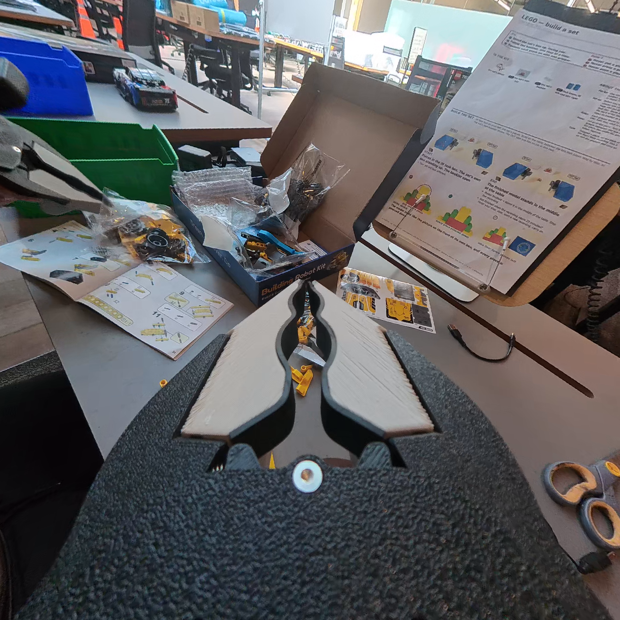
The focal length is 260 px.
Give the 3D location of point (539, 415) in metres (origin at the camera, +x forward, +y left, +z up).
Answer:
(0.394, -0.347, -0.159)

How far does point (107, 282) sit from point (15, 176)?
0.16 metres

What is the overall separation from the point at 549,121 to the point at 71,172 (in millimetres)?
734

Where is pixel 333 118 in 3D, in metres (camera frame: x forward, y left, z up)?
(0.565, -0.051, 0.417)

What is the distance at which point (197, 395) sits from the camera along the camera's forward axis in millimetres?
72

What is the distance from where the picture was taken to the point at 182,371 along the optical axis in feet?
0.26

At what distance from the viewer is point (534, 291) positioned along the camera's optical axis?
0.45m

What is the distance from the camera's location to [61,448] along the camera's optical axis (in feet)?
1.18

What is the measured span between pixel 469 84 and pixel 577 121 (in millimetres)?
186

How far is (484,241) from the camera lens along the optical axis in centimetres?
47.3

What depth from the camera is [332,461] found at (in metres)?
0.30

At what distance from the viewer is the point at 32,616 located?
0.126ft

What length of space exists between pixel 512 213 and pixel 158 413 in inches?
22.91

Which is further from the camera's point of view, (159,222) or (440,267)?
(440,267)

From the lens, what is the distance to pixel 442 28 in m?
4.54

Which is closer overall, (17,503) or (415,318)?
(17,503)

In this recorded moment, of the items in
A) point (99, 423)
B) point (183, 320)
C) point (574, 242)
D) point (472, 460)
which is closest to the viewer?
point (472, 460)

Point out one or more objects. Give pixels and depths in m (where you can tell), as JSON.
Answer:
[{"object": "bag", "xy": [151, 234], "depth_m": 0.445}, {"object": "stand", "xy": [520, 151], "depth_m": 0.442}, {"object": "short cable", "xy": [458, 335]}, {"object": "sticker sheet", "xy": [386, 302], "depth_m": 0.506}, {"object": "box", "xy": [283, 282]}]
